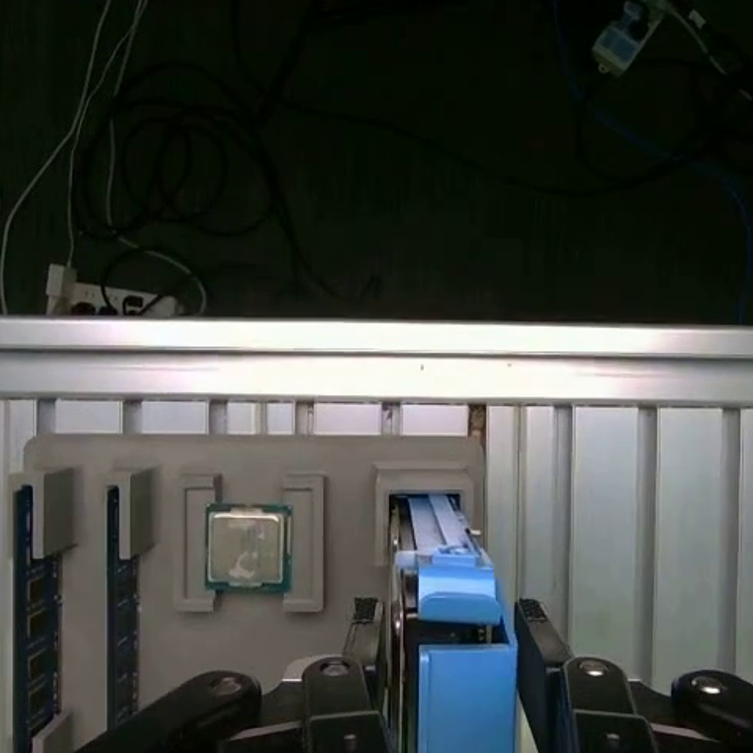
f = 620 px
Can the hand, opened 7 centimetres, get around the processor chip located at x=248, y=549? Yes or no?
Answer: Yes
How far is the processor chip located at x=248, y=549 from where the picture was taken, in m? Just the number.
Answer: 0.265
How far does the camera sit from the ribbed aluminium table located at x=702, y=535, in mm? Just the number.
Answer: 289
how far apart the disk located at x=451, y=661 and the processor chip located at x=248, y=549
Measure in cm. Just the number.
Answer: 16.0
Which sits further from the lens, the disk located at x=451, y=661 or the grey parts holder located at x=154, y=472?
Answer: grey parts holder
